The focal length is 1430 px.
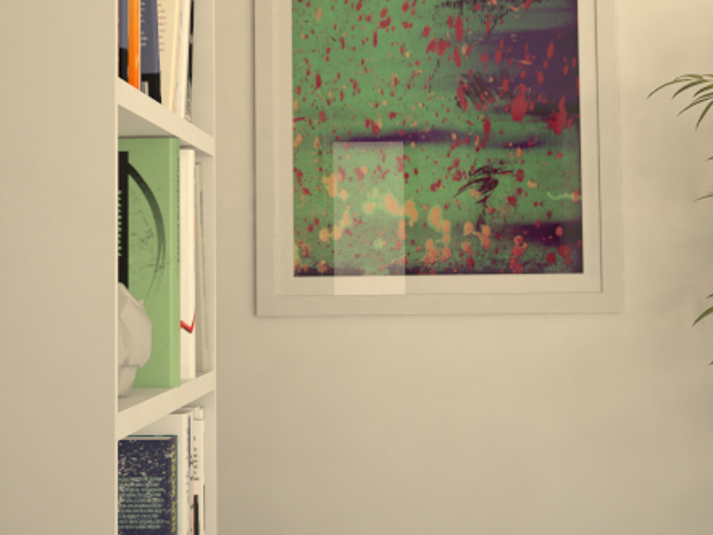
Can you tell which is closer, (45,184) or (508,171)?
(45,184)

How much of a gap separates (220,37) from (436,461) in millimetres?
1080

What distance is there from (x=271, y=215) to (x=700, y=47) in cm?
104

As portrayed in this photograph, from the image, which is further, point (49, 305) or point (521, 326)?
point (521, 326)

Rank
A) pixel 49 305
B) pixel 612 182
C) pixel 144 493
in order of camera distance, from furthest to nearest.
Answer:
pixel 612 182 → pixel 144 493 → pixel 49 305

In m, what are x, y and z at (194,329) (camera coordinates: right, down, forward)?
(-0.23, 0.09, 2.02)

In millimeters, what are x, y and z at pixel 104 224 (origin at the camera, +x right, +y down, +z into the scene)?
(-265, -45, 1507)

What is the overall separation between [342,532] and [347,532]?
1 centimetres

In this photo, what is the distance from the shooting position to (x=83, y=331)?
4.95ft

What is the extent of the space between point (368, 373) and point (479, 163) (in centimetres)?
53

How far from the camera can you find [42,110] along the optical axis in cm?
151

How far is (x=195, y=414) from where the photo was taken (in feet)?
6.99

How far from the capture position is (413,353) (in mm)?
3236

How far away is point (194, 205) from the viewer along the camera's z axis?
2024 mm

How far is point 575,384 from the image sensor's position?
10.6 feet

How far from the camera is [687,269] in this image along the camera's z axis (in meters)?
3.21

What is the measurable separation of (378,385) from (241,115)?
0.69 metres

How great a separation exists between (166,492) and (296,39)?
1.55 metres

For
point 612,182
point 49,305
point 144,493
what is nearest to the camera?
point 49,305

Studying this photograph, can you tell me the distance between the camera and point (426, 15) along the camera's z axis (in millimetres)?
3224

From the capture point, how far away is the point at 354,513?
3.24m

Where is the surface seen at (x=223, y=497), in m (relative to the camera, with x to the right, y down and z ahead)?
(-0.30, 0.51, 3.26)

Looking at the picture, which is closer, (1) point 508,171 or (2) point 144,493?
(2) point 144,493
